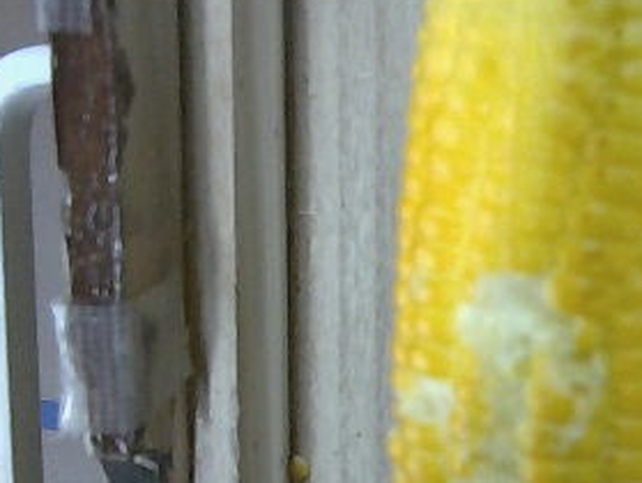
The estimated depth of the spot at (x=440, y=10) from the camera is 0.123 meters.
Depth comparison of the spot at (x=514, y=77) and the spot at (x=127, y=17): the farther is the spot at (x=127, y=17).
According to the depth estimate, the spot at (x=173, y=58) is 0.152 meters from the camera.
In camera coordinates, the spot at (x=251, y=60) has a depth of 0.154 meters.
